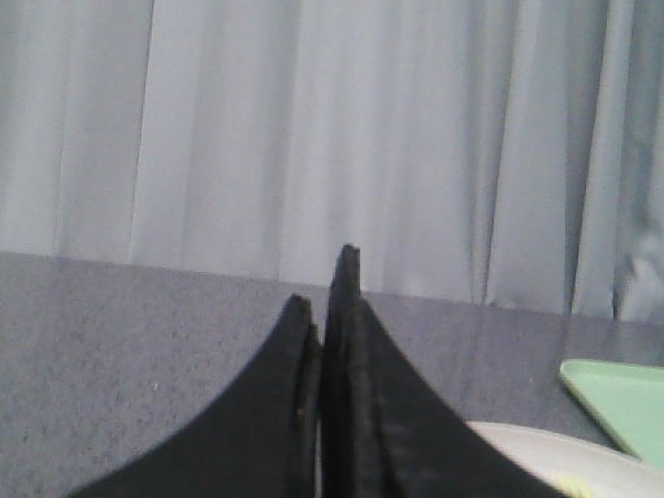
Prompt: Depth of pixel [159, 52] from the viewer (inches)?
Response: Looks like 29.1 inches.

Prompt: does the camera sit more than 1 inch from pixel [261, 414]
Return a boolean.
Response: true

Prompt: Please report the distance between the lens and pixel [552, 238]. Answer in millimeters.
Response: It's roughly 800 millimeters from the lens.

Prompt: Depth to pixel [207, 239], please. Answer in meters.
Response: Around 0.790 meters.

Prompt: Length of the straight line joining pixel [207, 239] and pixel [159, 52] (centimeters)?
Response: Somewhere around 23.1 centimeters.

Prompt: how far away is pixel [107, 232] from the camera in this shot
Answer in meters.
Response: Around 0.784 meters.

